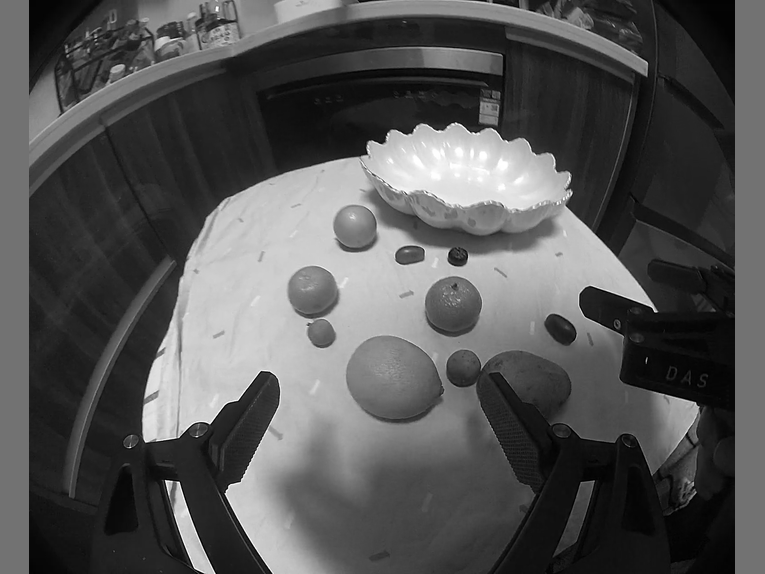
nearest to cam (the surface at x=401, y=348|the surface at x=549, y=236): The surface at x=401, y=348.
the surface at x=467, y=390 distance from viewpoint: 19 cm.
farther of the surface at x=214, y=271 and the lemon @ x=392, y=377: The surface at x=214, y=271.
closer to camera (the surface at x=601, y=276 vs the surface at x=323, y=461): The surface at x=323, y=461.
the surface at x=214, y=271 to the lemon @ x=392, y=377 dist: 27 cm.
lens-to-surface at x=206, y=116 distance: 42 cm.
